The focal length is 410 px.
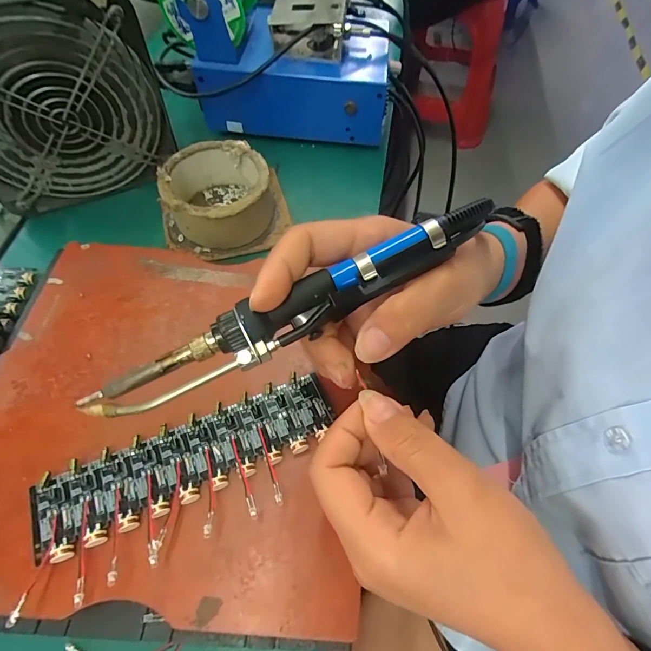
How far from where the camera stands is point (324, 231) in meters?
0.199

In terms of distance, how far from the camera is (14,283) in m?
0.337

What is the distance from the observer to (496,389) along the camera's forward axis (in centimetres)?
36.0

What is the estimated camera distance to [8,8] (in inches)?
10.59

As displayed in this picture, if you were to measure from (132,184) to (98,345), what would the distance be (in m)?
0.194

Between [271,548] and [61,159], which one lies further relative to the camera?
[61,159]

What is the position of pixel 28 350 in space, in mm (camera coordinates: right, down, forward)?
(-187, 16, 270)

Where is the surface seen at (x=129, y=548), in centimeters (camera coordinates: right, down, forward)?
(-10.0, 11.5, 21.2)

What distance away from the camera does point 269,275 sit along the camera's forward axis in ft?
0.596

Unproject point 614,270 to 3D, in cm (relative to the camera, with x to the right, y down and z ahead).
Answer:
(15.1, -2.8, 20.7)

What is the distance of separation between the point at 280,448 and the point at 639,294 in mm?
206

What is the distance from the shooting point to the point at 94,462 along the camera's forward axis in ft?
0.762

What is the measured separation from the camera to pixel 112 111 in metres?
0.339

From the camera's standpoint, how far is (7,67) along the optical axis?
28.6 centimetres

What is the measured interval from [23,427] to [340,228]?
0.214m

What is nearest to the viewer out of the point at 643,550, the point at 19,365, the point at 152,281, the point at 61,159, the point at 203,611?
the point at 643,550

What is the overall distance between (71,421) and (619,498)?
294mm

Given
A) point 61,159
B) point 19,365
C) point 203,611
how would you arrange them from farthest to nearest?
point 61,159
point 19,365
point 203,611

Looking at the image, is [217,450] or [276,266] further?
[217,450]

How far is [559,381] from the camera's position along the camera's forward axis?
22.1 cm

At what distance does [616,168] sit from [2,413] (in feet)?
1.207

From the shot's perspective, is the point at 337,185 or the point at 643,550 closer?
the point at 643,550

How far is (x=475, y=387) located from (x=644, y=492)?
0.677ft
